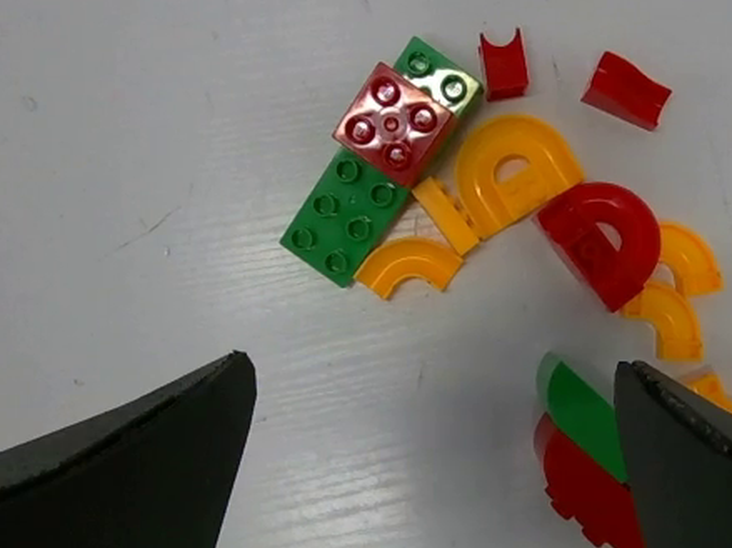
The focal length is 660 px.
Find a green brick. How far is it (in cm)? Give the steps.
Location: (354, 204)
Endpoints: (308, 195), (379, 240)
Size in the image = √((379 - 308)² + (240 - 195)²) = 84 px
True size ≈ 3.1 cm
Distance = focal length · true size / size in the image = 660 · 3.1 / 84 = 24.4 cm
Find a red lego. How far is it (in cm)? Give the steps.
Location: (391, 125)
Endpoints: (355, 99), (434, 152)
Size in the image = √((434 - 355)² + (152 - 99)²) = 95 px
True size ≈ 3.3 cm
Distance = focal length · true size / size in the image = 660 · 3.3 / 95 = 22.9 cm
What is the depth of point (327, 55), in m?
0.264
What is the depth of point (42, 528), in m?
0.074
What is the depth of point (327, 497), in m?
0.266
